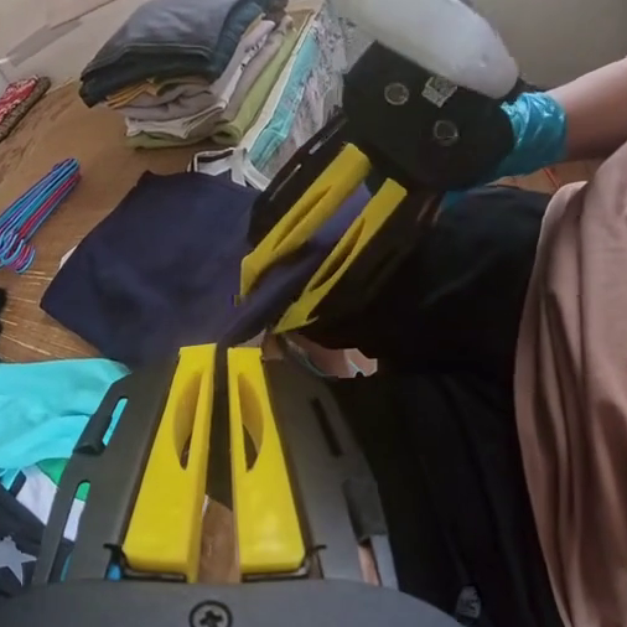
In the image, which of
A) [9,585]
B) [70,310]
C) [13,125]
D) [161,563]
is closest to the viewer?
[161,563]

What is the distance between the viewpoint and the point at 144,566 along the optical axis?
5.1cm

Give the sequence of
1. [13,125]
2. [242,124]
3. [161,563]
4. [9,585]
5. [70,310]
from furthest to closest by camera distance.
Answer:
[13,125] > [242,124] > [70,310] > [9,585] > [161,563]

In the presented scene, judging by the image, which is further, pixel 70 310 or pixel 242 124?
pixel 242 124

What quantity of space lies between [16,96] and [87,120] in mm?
1118

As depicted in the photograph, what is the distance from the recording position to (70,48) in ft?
4.280

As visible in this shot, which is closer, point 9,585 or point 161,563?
point 161,563

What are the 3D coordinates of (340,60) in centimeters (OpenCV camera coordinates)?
(17.2, -108.1, 131.6)

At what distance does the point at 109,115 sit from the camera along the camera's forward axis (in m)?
0.906

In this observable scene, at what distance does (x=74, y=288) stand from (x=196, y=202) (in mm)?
254

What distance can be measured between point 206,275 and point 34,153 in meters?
1.165

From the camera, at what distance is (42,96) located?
1.415 m

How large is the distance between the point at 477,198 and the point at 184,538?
1.263 feet

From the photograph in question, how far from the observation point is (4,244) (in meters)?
0.562

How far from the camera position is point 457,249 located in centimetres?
32.4

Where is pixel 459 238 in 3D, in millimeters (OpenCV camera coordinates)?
(142, -72, 328)

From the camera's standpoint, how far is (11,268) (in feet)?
1.847

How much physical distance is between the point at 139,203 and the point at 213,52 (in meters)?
0.305

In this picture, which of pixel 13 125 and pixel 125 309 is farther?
pixel 13 125

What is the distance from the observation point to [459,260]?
0.320m

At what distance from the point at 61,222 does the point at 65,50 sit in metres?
1.625

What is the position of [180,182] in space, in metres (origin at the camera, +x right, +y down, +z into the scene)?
(-0.231, -0.243, 0.583)

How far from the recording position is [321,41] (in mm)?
1083
